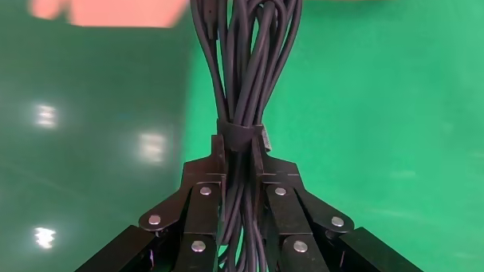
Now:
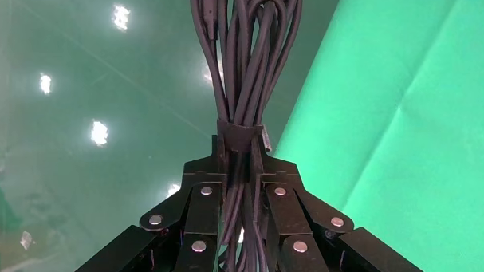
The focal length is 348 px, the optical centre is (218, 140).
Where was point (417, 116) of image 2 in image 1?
hidden
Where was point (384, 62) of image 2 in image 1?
hidden
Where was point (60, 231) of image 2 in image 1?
out of view
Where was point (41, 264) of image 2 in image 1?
out of view
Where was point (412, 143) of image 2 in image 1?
hidden
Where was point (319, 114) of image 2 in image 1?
hidden
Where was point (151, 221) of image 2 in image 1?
on the gripper
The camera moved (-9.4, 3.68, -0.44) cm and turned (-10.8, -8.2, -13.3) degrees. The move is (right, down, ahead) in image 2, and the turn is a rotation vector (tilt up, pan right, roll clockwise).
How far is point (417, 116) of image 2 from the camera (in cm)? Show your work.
Match in image 1: hidden, so can't triangulate
Estimated depth ≈ 36.2 cm
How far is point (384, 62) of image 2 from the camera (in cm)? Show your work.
Match in image 1: hidden, so can't triangulate
Estimated depth ≈ 37.0 cm
